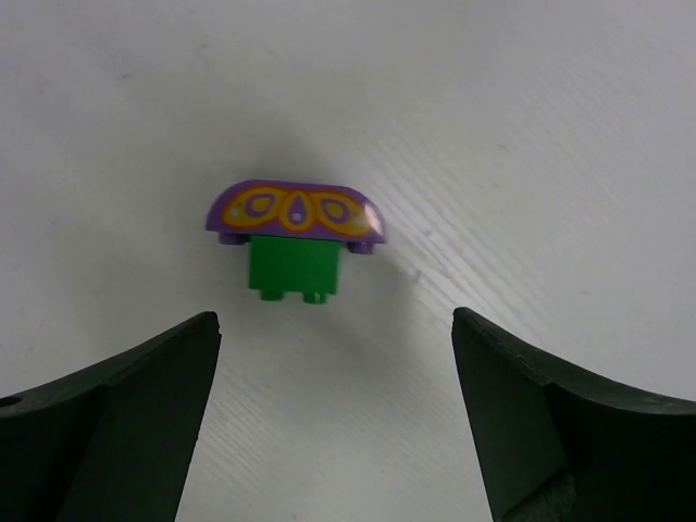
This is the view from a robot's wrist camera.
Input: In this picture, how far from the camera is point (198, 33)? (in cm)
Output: I'd estimate 16.9 cm.
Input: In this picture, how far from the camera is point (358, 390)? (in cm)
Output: I'd estimate 19.0 cm.
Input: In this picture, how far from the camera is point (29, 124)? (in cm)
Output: I'd estimate 16.9 cm.
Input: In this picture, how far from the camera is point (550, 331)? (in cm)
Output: I'd estimate 19.3 cm.
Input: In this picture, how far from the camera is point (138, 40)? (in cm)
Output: I'd estimate 16.8 cm.
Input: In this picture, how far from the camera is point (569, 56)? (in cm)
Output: I'd estimate 18.0 cm.
